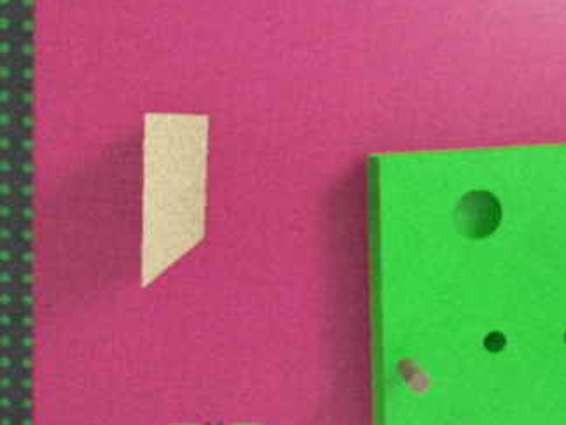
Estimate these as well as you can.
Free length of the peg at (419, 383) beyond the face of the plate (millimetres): 22
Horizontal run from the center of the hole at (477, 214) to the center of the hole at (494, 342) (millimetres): 64
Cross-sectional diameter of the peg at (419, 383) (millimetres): 10
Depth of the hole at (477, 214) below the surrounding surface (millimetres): 13
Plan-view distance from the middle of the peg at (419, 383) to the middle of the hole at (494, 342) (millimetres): 45
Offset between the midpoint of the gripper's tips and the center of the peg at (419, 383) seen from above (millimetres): 118
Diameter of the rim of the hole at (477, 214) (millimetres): 24
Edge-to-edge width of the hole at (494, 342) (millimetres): 12
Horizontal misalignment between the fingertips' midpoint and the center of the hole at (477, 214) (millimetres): 125
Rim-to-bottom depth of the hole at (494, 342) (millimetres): 14
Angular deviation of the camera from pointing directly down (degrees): 10
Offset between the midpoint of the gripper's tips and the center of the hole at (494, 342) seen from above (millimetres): 150
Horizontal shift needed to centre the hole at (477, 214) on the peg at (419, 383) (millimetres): 81
